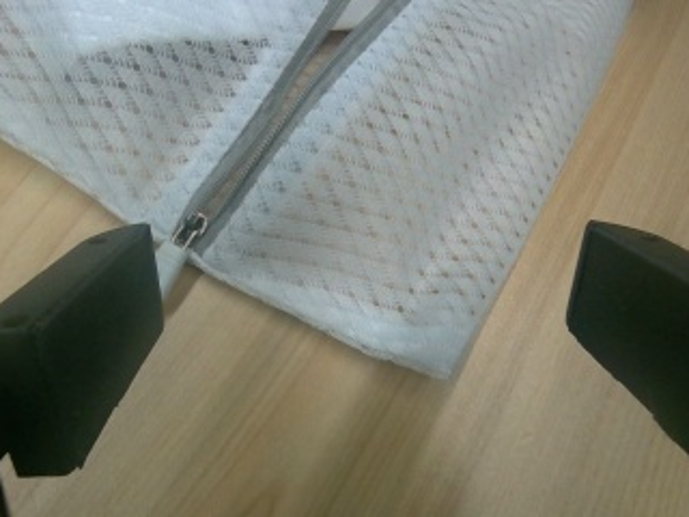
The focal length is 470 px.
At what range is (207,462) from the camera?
118 millimetres

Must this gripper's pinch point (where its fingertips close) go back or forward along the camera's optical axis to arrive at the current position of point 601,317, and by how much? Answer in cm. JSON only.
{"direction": "back", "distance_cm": 1.9}

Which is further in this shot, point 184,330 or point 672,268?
point 184,330

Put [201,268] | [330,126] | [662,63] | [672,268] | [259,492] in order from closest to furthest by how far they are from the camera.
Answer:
[672,268], [259,492], [201,268], [330,126], [662,63]

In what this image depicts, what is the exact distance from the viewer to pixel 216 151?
0.499ft

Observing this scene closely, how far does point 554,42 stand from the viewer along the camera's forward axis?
18.4cm

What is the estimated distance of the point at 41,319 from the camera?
60 mm

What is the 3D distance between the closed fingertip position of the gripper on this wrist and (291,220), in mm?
44

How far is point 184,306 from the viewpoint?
0.132m

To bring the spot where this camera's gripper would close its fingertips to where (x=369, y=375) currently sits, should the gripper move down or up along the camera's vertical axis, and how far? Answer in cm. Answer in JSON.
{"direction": "down", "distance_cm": 3.8}

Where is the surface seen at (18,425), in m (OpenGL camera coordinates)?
(-0.044, -0.023, -0.062)

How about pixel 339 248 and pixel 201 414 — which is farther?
pixel 339 248

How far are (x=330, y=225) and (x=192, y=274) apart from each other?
0.146 ft

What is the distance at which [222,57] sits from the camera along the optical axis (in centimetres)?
15.8

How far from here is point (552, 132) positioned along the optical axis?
174mm

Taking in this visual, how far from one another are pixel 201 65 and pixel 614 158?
0.152 meters

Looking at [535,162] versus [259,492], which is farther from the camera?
[535,162]

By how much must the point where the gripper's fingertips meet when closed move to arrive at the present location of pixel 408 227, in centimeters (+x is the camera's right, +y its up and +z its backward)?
(1.8, 0.5, -4.4)

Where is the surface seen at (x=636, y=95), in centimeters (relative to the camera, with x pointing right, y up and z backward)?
(11.6, 6.5, -18.7)

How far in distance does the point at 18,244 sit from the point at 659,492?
195 mm

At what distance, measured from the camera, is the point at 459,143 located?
165 millimetres

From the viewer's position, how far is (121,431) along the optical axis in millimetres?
118

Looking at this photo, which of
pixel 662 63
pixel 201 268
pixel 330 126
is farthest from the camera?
pixel 662 63

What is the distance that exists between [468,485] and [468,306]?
50 mm

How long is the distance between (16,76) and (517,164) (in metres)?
0.170

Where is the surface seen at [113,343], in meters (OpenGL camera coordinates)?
(-0.039, -0.014, -0.077)

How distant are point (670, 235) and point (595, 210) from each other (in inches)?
1.09
